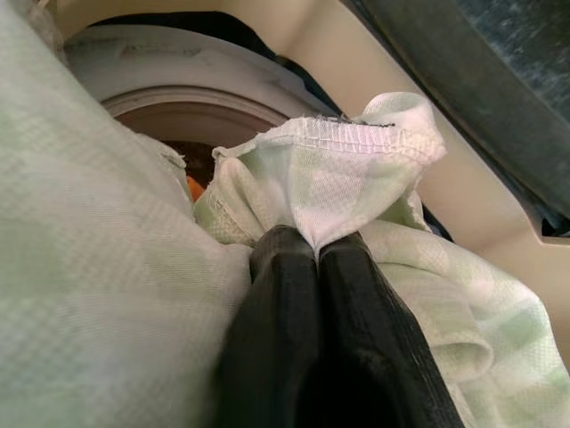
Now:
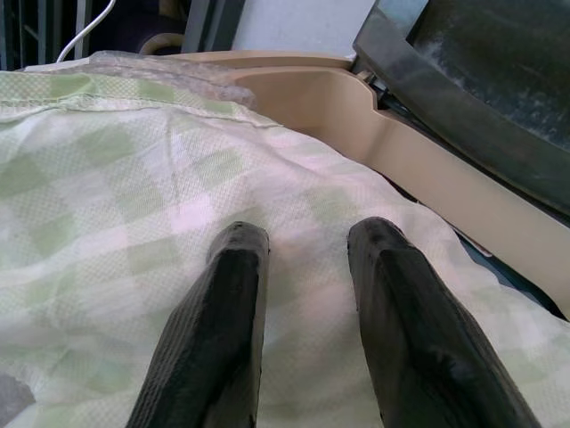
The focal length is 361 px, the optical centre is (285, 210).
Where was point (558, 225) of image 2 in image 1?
[485, 170]
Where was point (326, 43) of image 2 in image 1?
out of view
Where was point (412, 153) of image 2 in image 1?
[346, 49]
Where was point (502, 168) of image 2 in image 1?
[446, 92]
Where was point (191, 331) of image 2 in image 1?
on the gripper
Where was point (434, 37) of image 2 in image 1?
out of view
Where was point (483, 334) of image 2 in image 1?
on the gripper
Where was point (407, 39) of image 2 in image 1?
out of view
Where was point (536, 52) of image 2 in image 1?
out of view
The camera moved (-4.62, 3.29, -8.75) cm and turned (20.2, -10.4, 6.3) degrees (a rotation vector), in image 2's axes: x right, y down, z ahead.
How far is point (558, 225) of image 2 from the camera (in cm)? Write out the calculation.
Same point in image 1: (485, 170)
Lens distortion: small
With the camera's turn undone = (485, 170) rotated by (-20.2, 10.4, -6.3) degrees = (586, 273)
Shift in y = 273 - 225 = 48 px
Pixels from centre = 273 - 210 = 63 px
Depth = (focal length * move down - pixels from centre * move ahead) / shift = (361 * 3.29 - 63 * (-8.75)) / 48 = (1187.69 - (-551.25)) / 48 = 1738.94 / 48 = 36.2 cm
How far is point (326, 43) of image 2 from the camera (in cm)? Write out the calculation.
Same point in image 1: out of view, so can't triangulate
Estimated depth ≈ 64.9 cm
